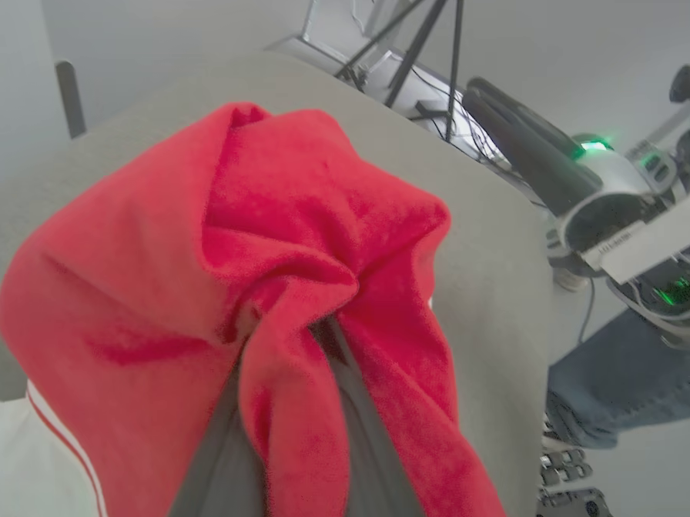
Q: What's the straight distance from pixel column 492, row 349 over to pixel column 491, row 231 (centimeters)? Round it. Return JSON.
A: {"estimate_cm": 16}
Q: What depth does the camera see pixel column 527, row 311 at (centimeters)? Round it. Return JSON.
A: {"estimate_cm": 42}
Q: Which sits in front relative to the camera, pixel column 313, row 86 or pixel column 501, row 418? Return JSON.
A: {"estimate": "pixel column 501, row 418"}
